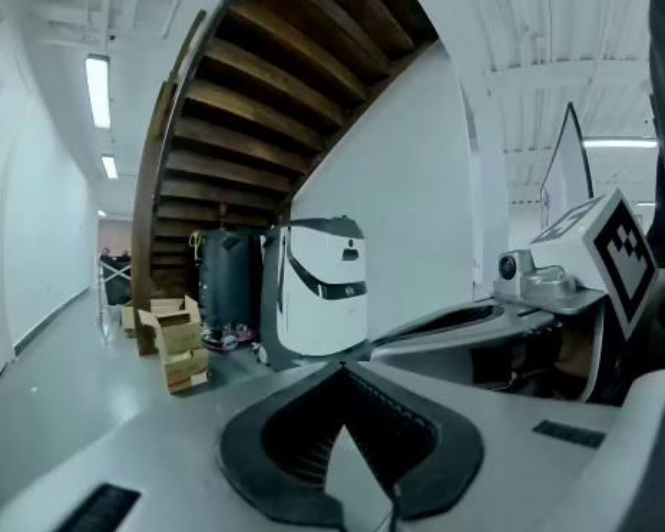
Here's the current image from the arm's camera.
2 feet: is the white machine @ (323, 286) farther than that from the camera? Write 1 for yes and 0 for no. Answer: 1
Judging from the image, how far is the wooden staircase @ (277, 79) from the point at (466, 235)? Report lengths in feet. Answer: Estimated: 5.0 feet.
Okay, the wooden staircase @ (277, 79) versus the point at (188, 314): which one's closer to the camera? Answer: Should be the wooden staircase @ (277, 79).
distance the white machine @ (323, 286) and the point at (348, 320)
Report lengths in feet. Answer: Looks like 0.9 feet.
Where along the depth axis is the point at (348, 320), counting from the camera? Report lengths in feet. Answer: 4.3 feet from the camera.
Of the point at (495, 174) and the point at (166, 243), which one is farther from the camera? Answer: The point at (166, 243), by depth.
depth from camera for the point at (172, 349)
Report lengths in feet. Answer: Maybe 3.6 feet.
